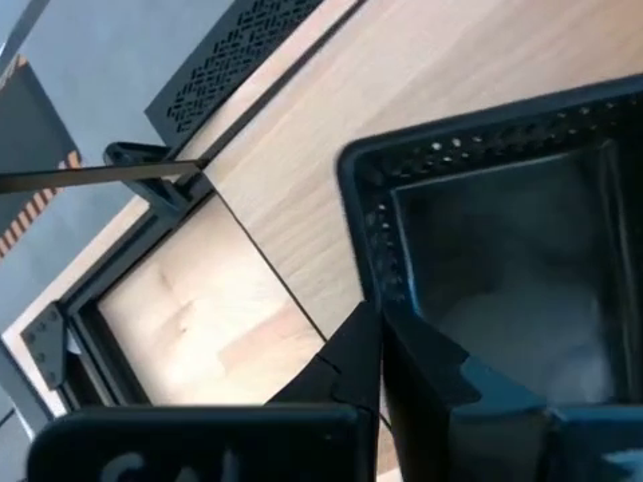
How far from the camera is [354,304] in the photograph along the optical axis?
22.5cm

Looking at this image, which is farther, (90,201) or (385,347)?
(90,201)

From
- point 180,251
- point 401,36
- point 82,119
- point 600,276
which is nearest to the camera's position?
point 600,276

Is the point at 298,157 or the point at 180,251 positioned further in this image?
the point at 180,251

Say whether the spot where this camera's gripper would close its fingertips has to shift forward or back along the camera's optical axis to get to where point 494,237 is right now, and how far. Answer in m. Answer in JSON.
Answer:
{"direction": "forward", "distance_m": 0.061}

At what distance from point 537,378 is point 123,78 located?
1.639 meters

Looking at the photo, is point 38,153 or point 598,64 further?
point 38,153

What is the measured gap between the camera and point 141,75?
145.8cm

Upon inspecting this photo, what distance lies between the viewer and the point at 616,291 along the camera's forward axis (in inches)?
6.43

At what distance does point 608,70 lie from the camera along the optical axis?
6.57 inches

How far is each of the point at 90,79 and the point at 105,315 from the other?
4.853ft

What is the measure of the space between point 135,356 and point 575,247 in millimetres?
348

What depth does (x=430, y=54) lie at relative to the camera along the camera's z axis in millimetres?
192

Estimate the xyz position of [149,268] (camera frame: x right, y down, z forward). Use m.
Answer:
(-0.139, 0.022, 0.354)

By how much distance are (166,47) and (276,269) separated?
1.399 m

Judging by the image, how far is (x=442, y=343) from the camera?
3.10 inches

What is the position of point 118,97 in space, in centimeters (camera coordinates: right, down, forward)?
(-69.8, -49.6, 151.5)

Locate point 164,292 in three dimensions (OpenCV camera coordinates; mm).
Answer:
(-126, 42, 351)

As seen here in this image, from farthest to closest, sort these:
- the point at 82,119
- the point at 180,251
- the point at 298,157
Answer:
the point at 82,119, the point at 180,251, the point at 298,157

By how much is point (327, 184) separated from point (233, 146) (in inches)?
2.23

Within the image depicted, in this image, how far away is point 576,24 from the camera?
169mm

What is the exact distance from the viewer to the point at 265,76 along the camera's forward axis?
0.927ft

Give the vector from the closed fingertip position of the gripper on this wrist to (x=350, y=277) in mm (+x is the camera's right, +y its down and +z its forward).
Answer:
(1, -1, 114)

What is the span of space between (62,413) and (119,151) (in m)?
0.259

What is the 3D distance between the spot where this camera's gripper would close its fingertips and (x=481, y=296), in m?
0.080

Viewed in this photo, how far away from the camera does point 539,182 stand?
16.5 centimetres

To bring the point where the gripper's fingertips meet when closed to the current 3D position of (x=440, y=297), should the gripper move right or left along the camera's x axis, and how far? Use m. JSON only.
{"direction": "right", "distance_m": 0.034}
